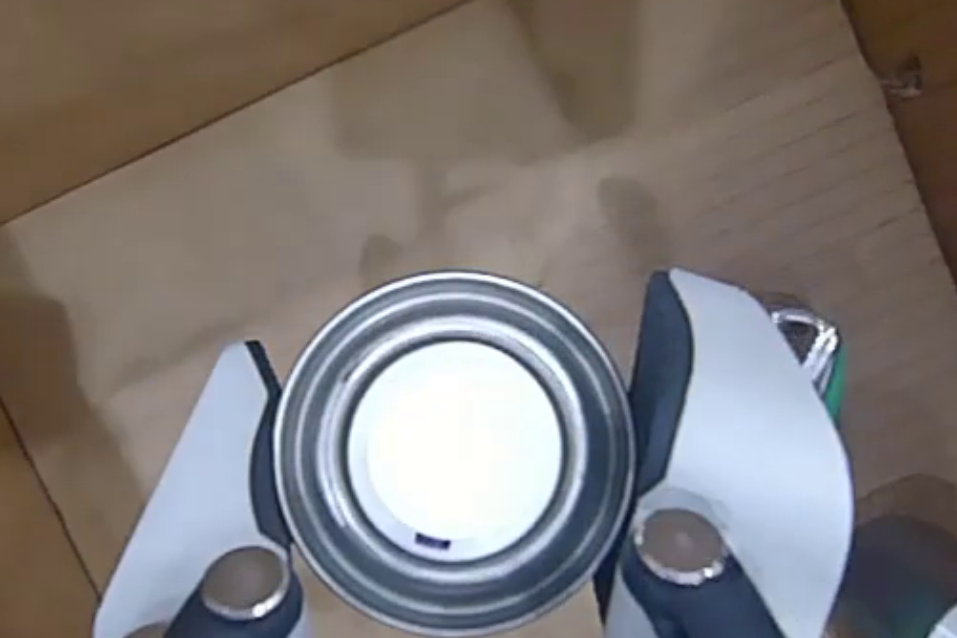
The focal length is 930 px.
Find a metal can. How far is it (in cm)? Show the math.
Location: (455, 415)
Edge pixels: (453, 272), (453, 635)
Apparent size = 635 - 272 = 363 px
True size ≈ 3.9 cm
Depth = focal length × true size / apparent size = 930 × 3.9 / 363 = 10.0 cm
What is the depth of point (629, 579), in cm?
8.9
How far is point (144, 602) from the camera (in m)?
0.093
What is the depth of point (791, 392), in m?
0.103
